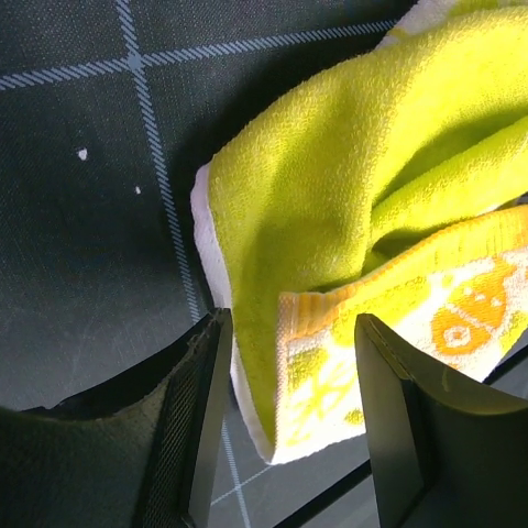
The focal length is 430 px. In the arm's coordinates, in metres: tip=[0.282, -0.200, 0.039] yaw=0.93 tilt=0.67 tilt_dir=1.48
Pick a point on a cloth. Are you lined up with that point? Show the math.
Cloth: pixel (353, 202)
Where the gripper would land if lowered vertically: (292, 319)
Error right in the picture ≈ 0.016 m
Error up in the picture ≈ 0.043 m
Picture right, in the arm's axes = (cos(yaw), sin(yaw)) = (cos(0.93), sin(0.93)) = (0.598, 0.802)
Picture up, in the arm's axes = (-sin(yaw), cos(yaw)) = (-0.802, 0.598)
Move = error right × picture right + error up × picture up = 0.016 × (0.598, 0.802) + 0.043 × (-0.802, 0.598) = (-0.025, 0.039) m
New position = tip + move = (0.282, -0.200) + (-0.025, 0.039) = (0.257, -0.161) m
Length of the move = √((-0.025)² + 0.039²) = 0.046 m
Lined up (within 0.02 m)? 0.046 ≥ 0.02, so no
